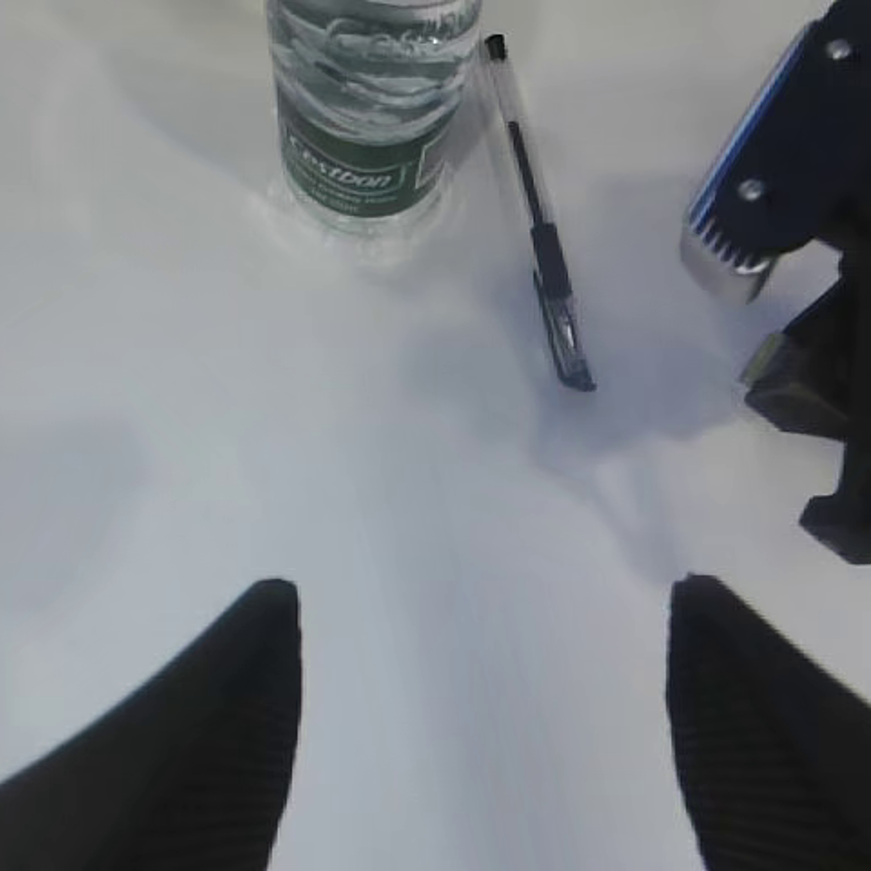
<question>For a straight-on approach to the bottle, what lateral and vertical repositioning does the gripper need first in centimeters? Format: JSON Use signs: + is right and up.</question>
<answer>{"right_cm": -3.0, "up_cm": 7.0}</answer>
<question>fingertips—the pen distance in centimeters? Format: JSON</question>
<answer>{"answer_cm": 24.1}</answer>
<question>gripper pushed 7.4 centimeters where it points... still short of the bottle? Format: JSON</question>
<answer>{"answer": true}</answer>
